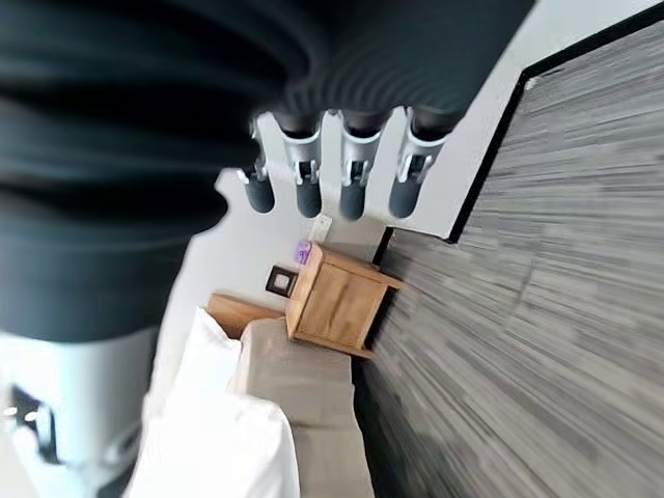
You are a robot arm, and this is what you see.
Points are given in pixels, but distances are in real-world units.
Any idea how far the spot at (512, 33) is from the spot at (212, 316)? No need to be exact. Reply in plain English.

Looks like 61 inches.

Estimate the camera's range to the spot at (212, 316). No need to be exact. Reply in plain English.

59 inches from the camera.

The spot at (512, 33) is it farther from camera than the spot at (338, 391)? (yes/no)

No.

Quick sanity check: the spot at (248, 375) more than 17 inches out from the camera? (yes/no)

Yes.

how far away is the spot at (324, 227) from the camera in this shot
No need to be exact. Reply in plain English.

Close to 62 inches.

Estimate how far from the lens the spot at (530, 116) is. No need to be exact. Reply in plain English.

Approximately 41 inches.

